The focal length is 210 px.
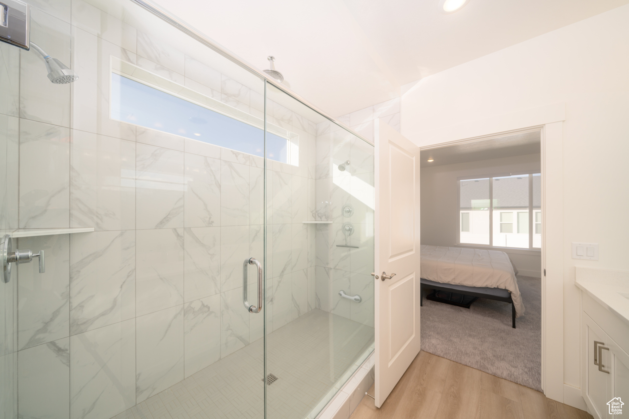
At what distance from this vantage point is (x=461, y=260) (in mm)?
3264

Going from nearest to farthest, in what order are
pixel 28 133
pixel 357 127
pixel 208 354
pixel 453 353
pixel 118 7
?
pixel 28 133, pixel 118 7, pixel 208 354, pixel 453 353, pixel 357 127

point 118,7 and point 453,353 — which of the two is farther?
point 453,353

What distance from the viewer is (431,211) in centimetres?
586

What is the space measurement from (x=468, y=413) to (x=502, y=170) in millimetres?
5339

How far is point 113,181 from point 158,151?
0.28 metres

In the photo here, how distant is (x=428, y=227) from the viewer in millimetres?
5875

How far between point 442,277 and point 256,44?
3516 millimetres

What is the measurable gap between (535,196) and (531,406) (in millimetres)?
4868

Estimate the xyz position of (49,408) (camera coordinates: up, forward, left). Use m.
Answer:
(-0.85, 0.92, 1.13)

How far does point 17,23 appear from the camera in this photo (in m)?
0.55

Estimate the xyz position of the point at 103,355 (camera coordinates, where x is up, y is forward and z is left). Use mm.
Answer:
(-737, 1085, 1065)

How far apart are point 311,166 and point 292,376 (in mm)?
1332

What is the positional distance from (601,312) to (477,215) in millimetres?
4787

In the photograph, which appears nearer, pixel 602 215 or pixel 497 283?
pixel 602 215

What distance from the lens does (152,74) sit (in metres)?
1.29

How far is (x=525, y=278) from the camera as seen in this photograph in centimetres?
447

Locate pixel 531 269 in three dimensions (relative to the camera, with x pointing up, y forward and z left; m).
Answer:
(-1.29, 4.62, -4.68)

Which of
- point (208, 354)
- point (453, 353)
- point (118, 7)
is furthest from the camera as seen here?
point (453, 353)

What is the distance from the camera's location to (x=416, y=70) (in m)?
2.00

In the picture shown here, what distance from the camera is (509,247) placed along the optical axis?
495cm

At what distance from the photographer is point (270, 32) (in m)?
1.54
